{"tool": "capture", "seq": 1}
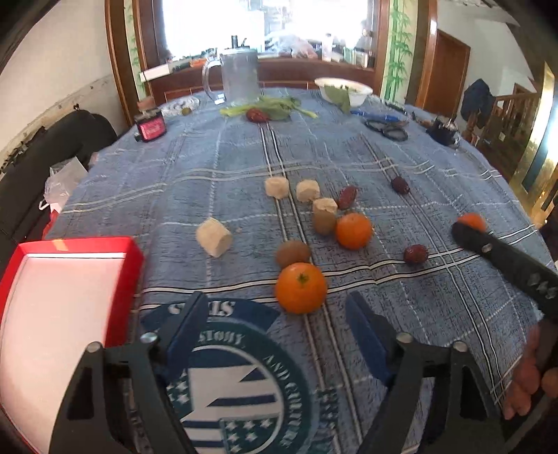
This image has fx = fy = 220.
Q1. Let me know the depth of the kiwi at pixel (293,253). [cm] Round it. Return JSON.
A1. {"result_cm": 16}

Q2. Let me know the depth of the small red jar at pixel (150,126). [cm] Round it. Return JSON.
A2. {"result_cm": 32}

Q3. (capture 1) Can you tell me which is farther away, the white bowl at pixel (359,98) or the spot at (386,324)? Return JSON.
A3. {"result": "white bowl at pixel (359,98)"}

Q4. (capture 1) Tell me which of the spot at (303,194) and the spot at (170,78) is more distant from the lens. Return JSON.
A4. {"result": "spot at (170,78)"}

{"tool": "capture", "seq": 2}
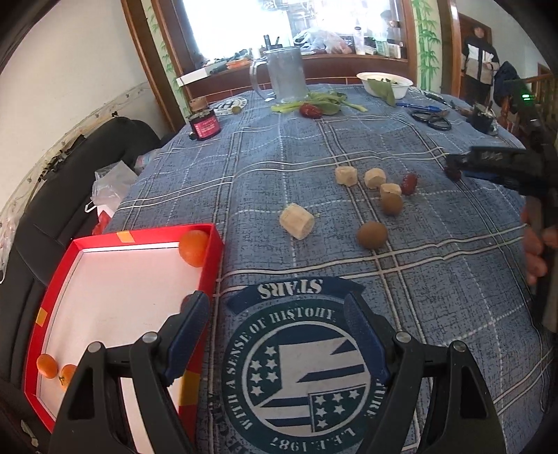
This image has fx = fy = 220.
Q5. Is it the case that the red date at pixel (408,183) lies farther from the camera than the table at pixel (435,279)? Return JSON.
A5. {"result": true}

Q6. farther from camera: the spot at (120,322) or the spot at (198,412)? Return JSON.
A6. {"result": "spot at (120,322)"}

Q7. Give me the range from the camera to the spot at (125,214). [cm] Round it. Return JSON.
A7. {"result_cm": 27}

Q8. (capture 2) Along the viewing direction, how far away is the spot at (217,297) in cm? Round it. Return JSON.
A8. {"result_cm": 16}

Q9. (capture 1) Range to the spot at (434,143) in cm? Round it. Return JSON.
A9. {"result_cm": 35}

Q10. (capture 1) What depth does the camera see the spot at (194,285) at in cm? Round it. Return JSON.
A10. {"result_cm": 16}

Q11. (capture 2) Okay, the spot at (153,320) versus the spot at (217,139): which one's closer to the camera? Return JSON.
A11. {"result": "spot at (153,320)"}

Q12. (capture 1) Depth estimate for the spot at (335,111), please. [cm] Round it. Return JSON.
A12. {"result_cm": 41}

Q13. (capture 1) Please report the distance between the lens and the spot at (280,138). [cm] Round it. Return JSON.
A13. {"result_cm": 31}

